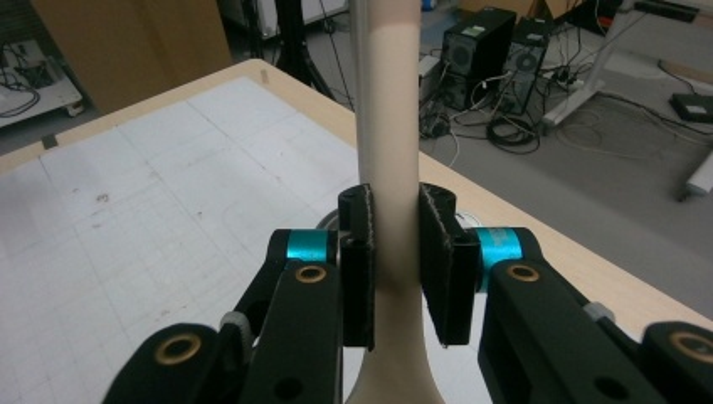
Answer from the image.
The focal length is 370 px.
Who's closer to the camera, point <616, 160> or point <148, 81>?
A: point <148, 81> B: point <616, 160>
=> B
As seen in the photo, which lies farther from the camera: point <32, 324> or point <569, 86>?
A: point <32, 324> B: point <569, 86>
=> B
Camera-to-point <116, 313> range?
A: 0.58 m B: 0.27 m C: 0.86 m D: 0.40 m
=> D
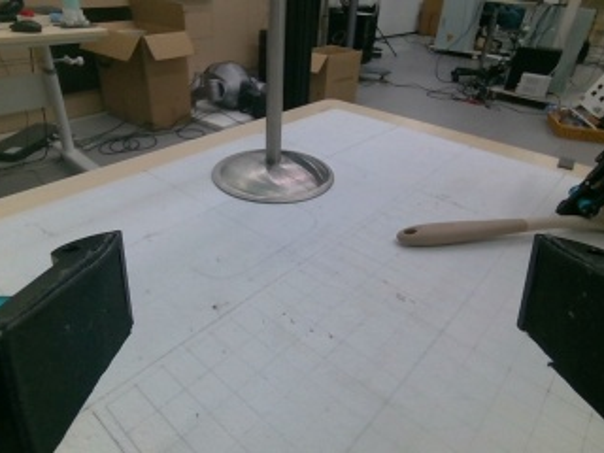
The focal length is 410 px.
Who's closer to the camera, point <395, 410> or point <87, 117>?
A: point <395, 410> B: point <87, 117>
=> A
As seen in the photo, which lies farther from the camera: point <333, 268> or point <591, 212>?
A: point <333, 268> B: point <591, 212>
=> B
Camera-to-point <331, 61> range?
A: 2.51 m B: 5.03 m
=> A
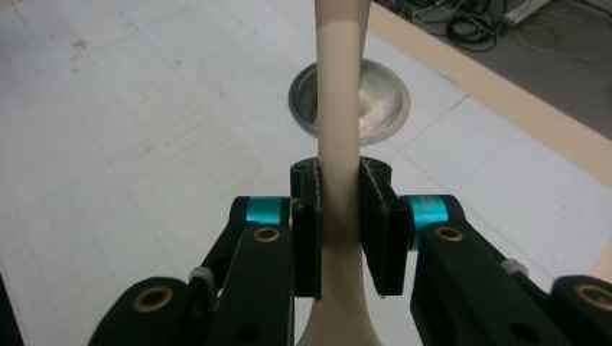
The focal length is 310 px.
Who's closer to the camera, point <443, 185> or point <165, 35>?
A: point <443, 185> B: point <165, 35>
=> A
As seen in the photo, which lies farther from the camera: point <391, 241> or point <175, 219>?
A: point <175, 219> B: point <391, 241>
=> A
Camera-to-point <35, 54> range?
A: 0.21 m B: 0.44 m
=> B
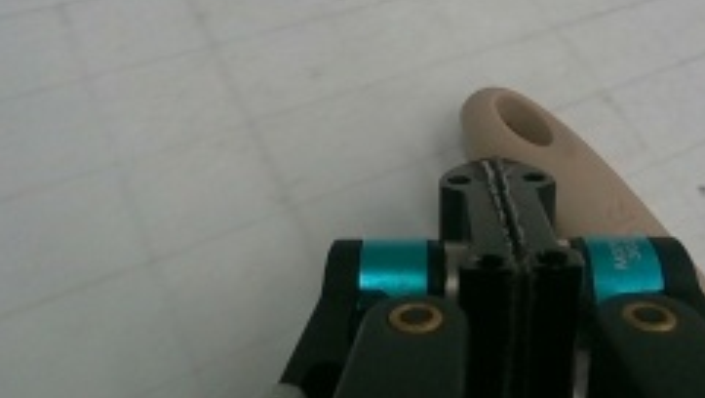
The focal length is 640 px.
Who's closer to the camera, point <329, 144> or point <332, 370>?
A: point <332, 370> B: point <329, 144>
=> A
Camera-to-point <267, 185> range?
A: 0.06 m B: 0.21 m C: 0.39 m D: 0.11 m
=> D
